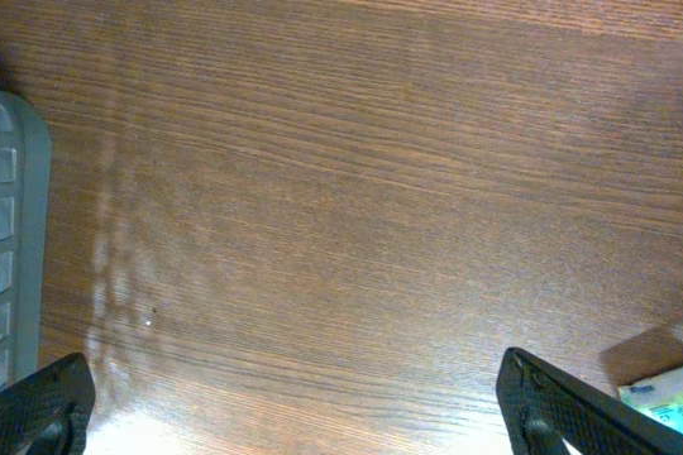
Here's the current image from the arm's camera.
the green packet seen at x=664, y=396 left or right of hand = right
depth at the green packet seen at x=664, y=396 (inches) = 10.3
up/down move to align with the green packet seen at x=664, y=396 (tool frame) (inches; use signs: + is down) = 5.5
